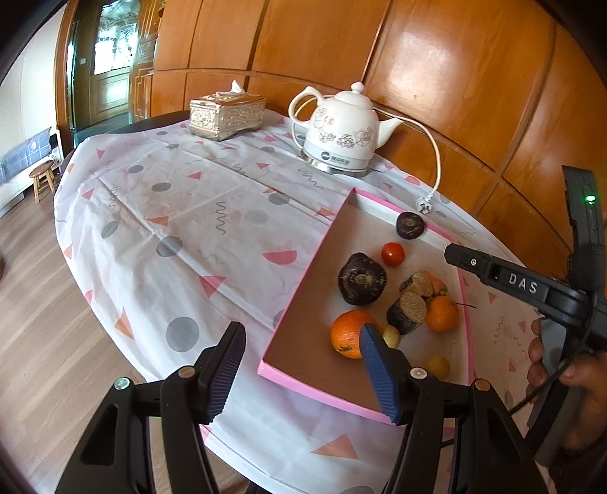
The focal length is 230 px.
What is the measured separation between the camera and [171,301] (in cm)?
18.0

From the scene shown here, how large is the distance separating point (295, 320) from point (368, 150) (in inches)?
14.63

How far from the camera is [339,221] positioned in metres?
0.306

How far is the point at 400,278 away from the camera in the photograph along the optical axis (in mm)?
264

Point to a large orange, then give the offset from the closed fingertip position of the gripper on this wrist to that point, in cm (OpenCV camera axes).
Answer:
(347, 334), offset (3.4, 1.6, 3.2)

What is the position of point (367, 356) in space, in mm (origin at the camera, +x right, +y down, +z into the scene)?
(31, 43, 99)

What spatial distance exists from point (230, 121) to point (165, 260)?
15.79 inches

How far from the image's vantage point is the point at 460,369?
0.175 meters

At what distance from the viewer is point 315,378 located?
164mm

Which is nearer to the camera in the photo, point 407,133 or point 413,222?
point 413,222

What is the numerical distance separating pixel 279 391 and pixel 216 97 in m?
0.563

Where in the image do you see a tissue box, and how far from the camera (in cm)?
[227,113], 41.7 cm

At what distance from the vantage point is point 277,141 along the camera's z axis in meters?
0.491

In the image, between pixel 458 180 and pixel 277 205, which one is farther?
pixel 458 180

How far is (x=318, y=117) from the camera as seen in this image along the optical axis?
38.5cm

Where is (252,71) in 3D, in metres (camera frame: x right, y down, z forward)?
(-0.151, -0.604, 0.530)

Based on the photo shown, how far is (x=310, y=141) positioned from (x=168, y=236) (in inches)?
13.14

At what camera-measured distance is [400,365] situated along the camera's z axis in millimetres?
79

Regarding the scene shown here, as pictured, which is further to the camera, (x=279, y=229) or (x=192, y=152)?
(x=192, y=152)
